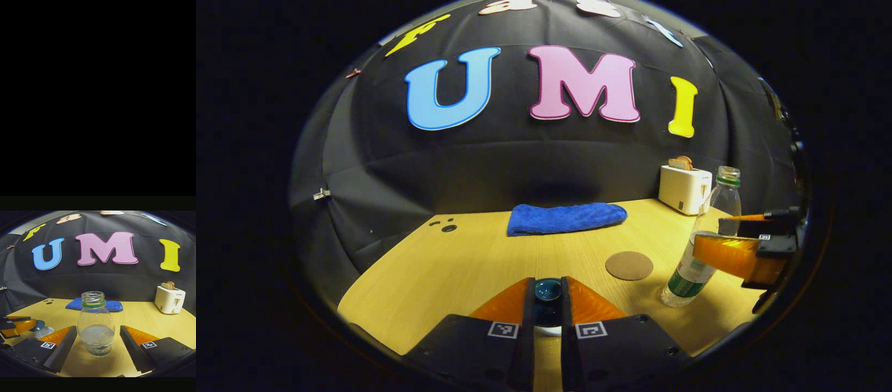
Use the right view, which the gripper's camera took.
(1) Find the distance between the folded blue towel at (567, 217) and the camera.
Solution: The distance from the camera to the folded blue towel at (567, 217) is 51.2 cm.
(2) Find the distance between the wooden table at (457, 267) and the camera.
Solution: The distance from the camera to the wooden table at (457, 267) is 31.4 cm.
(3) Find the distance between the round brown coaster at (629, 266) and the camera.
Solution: The distance from the camera to the round brown coaster at (629, 266) is 27.7 cm.
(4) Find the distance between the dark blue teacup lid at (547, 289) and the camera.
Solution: The distance from the camera to the dark blue teacup lid at (547, 289) is 11.9 cm.
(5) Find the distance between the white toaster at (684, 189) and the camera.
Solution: The distance from the camera to the white toaster at (684, 189) is 44.0 cm.
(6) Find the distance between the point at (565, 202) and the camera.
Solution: The distance from the camera to the point at (565, 202) is 61.4 cm.
